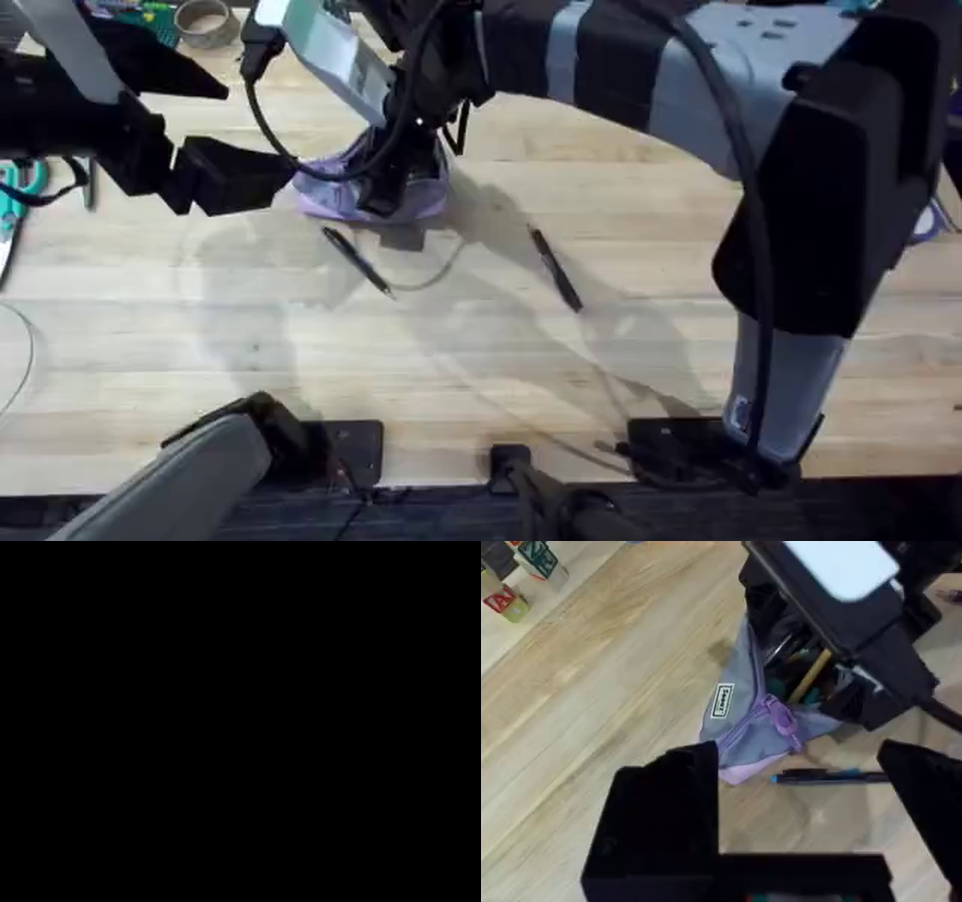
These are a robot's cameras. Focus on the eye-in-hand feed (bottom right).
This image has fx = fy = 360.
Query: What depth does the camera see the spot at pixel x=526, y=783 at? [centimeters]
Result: About 42.7 centimetres from the camera.
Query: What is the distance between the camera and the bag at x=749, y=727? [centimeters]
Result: Roughly 34.5 centimetres.
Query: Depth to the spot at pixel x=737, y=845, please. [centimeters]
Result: It's about 39.3 centimetres away.
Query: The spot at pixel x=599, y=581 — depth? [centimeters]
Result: Somewhere near 47.8 centimetres.
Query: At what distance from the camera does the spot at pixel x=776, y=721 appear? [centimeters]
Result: Around 33.3 centimetres.
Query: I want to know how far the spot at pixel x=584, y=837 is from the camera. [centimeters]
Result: Close to 40.8 centimetres.
